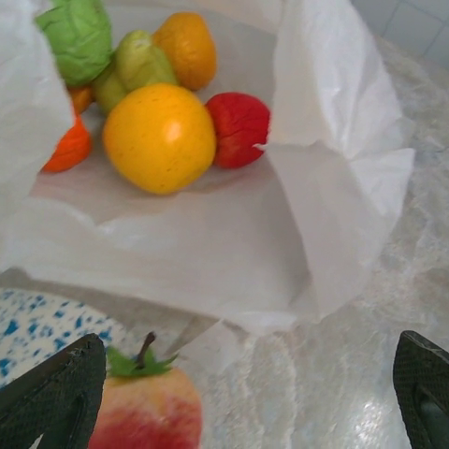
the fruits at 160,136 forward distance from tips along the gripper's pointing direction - 170 mm.
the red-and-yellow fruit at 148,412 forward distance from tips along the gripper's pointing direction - 35 mm.
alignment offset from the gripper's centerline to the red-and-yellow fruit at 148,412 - Left: 44 mm, then down: 74 mm.
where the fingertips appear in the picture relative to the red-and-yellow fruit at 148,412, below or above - Above.
